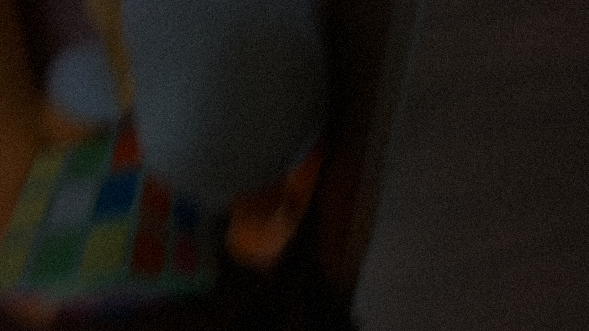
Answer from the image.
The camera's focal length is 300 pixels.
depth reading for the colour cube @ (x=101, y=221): 10.0 centimetres
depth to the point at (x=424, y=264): 19.3 centimetres
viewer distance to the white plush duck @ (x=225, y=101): 8.2 centimetres
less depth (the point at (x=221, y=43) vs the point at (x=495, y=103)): The point at (x=221, y=43)
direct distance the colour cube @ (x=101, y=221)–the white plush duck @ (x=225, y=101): 6.2 centimetres
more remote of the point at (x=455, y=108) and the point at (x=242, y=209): The point at (x=455, y=108)
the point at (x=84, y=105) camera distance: 8.6 centimetres
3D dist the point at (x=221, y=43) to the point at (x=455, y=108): 12.5 centimetres
